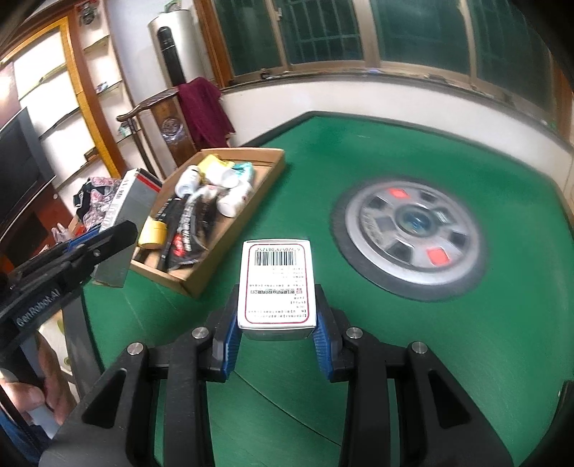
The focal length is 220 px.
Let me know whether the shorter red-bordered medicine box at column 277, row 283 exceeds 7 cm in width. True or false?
False.
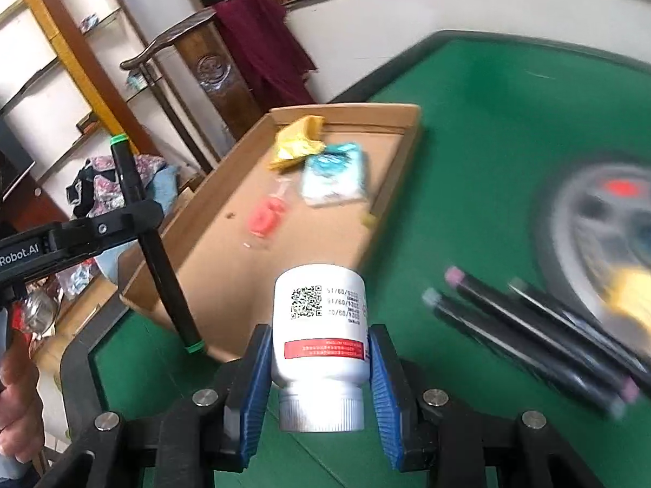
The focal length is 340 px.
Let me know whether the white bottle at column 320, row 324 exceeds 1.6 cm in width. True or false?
True.
